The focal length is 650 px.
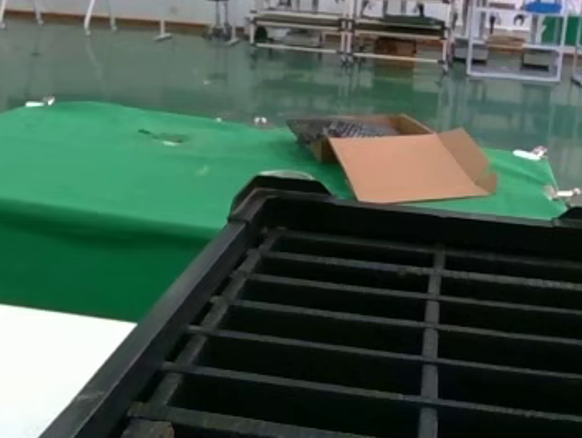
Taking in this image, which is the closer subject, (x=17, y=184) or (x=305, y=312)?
(x=305, y=312)

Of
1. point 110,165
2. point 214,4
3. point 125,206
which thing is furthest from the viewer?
point 214,4

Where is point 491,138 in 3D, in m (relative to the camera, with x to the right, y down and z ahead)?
(1.280, -0.511, 4.018)

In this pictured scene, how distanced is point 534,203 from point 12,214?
31.96 inches

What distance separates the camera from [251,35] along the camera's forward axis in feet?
21.245

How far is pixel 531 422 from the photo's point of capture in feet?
0.998

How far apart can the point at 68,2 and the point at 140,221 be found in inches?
272.38

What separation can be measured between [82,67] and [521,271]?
5511 millimetres

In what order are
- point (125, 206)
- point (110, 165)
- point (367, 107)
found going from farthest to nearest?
point (367, 107), point (110, 165), point (125, 206)

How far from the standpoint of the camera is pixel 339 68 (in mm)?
5822

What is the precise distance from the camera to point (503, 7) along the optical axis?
17.732 feet

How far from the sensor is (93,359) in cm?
59.7

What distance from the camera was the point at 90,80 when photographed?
507.9cm

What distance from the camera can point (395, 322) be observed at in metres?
0.383

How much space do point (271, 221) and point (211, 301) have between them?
0.126m

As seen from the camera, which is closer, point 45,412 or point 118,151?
point 45,412

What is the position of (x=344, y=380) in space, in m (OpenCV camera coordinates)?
(0.029, 0.087, 0.357)

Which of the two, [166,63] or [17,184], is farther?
[166,63]

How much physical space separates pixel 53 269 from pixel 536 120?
4.189m

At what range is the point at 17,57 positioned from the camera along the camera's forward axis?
567.6 centimetres

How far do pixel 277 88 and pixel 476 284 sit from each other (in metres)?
4.714

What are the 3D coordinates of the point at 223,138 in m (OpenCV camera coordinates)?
(-0.137, -0.167, 1.352)

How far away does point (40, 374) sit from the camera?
22.70 inches
